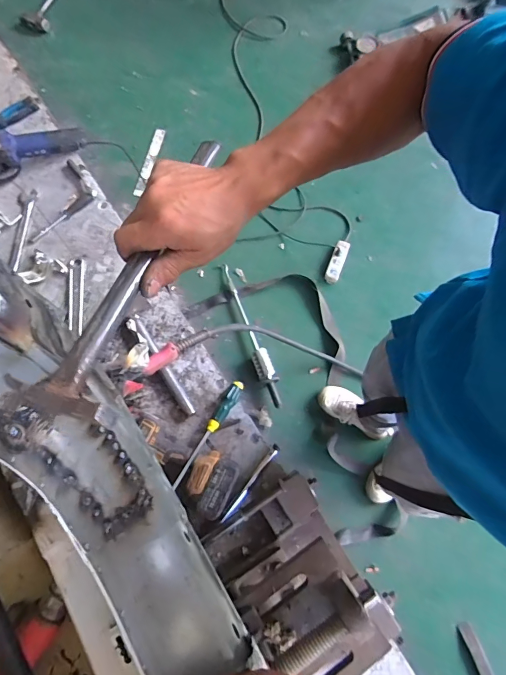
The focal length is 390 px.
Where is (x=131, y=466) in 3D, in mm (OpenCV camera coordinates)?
(-133, 142, 424)

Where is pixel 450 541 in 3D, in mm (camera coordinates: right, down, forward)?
(659, 682, 1290)

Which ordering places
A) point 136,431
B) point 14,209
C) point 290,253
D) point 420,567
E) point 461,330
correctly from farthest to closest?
1. point 290,253
2. point 420,567
3. point 14,209
4. point 136,431
5. point 461,330

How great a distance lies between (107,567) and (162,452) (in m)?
0.437

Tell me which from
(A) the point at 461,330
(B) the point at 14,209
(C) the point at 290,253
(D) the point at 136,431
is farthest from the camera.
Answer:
(C) the point at 290,253

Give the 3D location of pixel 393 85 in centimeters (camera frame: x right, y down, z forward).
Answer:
(12.1, -21.8, 33.4)

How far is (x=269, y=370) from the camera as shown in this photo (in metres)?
1.418

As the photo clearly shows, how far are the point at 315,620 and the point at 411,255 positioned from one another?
1388 mm

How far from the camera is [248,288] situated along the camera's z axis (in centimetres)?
157.3

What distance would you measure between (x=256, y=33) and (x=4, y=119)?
138.0cm

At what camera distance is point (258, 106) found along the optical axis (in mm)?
1876

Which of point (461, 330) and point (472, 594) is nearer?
point (461, 330)

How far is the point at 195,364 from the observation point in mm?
928

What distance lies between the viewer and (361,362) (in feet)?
4.829

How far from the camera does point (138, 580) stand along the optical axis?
0.395m

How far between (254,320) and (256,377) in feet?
0.728

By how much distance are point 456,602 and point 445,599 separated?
0.038 metres

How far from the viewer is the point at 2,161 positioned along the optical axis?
1.040 meters

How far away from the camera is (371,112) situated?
0.342m

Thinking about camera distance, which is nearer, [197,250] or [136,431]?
[197,250]

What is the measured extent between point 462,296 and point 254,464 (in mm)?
567

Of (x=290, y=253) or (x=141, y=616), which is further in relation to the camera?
(x=290, y=253)

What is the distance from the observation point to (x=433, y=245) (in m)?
1.561
